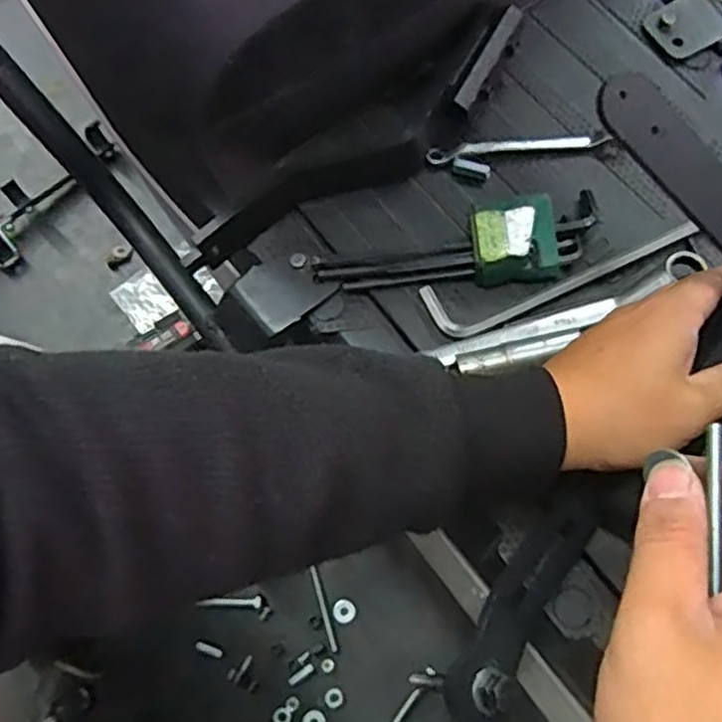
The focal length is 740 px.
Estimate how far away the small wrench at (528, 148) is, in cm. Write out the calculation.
Opposite edges: (424, 157), (610, 138)
True span across the view ≈ 13.4 cm
Apparent span = sqrt((610 - 424)^2 + (157 - 138)^2) = 187 px
Depth = focal length * true span / apparent span = 740 * 13.4 / 187 = 53.0 cm
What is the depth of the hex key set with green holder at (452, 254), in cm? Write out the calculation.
Opposite edges: (313, 278), (596, 206)
True span across the view ≈ 19.0 cm
Apparent span = sqrt((596 - 313)^2 + (278 - 206)^2) = 292 px
Depth = focal length * true span / apparent span = 740 * 19.0 / 292 = 48.2 cm
